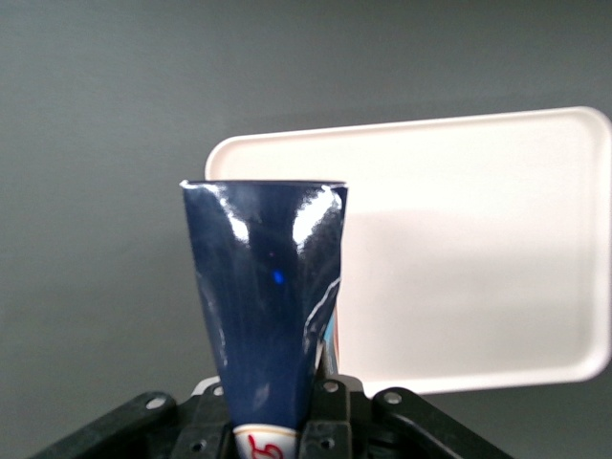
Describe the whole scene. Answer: A glossy navy package with a white end bearing red lettering is held between the black fingers of a gripper at the bottom of the view. Behind it and to the right, a pale, off-white tray with rounded corners lies on a plain dark grey surface. The rest of the surface is empty.
What distance is the tray at column 477, row 258 from the camera at (centimeters)? Answer: 32.5cm
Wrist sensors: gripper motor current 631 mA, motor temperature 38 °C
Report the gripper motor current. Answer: 631 mA
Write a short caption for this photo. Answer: Gripper holding a glossy navy package
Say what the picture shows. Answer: A black gripper holds a shiny dark blue package beside a pale rectangular tray on a grey surface.
Can you measure the tray at column 477, row 258 to the point at column 269, row 306 (centimeters)? Answer: 28.3cm
Is the spot at pixel column 351, row 294 further back in the scene than the point at column 269, row 306? Answer yes or no. Answer: yes
